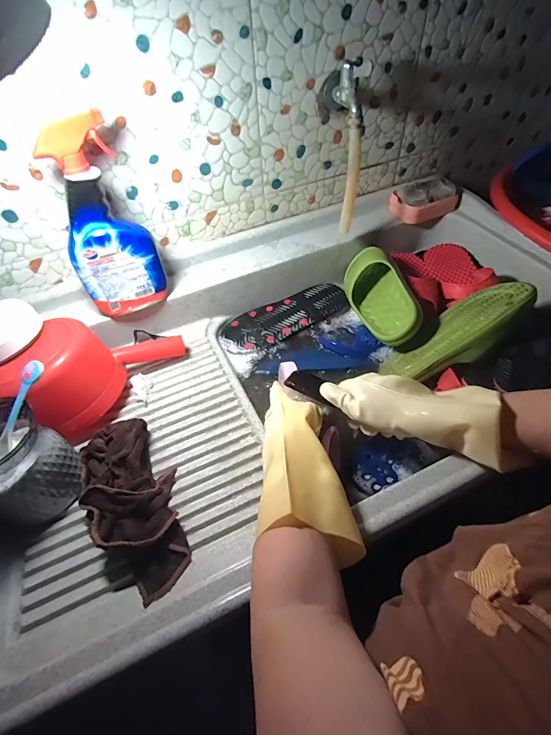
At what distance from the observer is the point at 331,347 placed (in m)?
0.65

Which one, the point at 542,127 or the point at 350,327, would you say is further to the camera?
the point at 542,127

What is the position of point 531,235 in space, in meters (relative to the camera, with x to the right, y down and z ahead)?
(0.452, -0.232, 0.640)

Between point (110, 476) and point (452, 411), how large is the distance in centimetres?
40.3

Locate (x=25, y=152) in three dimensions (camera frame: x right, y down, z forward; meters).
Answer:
(-0.327, -0.282, 0.475)

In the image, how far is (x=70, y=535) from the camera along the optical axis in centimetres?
41.8

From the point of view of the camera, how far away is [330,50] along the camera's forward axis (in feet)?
1.78

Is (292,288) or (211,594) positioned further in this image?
(292,288)

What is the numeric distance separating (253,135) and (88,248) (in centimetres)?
31.4

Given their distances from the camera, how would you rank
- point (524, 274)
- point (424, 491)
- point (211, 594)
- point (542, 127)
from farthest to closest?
point (542, 127) → point (524, 274) → point (424, 491) → point (211, 594)

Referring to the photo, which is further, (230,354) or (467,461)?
(230,354)

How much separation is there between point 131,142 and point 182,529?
0.53 meters

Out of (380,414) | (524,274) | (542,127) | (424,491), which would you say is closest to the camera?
(424,491)

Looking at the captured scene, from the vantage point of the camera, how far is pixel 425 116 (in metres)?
0.69

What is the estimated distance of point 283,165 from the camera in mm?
639

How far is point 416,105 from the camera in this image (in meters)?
0.67

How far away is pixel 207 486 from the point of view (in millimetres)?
448

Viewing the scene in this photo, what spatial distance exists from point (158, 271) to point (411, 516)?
1.634ft

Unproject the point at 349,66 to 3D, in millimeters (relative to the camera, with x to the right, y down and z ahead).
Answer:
(105, -426, 514)

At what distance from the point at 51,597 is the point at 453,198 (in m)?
0.90

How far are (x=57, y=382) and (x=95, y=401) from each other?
0.192 feet

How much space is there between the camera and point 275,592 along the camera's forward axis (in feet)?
0.86

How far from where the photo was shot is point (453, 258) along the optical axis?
74.0 centimetres
